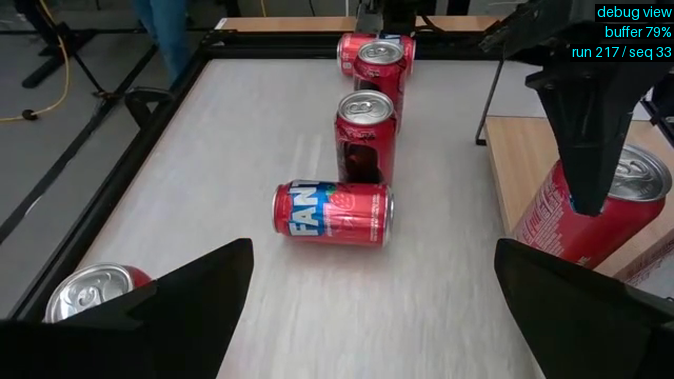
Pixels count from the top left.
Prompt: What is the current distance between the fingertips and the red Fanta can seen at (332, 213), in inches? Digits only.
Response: 9.0

